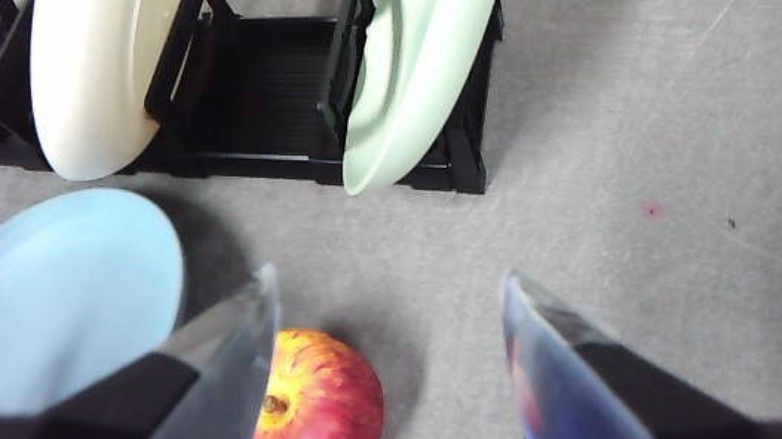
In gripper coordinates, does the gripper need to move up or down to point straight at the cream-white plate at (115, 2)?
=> Up.
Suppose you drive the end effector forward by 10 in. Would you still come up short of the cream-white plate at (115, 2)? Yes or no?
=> No.
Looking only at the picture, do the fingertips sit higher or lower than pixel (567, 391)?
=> Higher.
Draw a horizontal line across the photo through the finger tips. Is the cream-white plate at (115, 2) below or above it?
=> Above.
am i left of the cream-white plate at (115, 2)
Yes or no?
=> No.
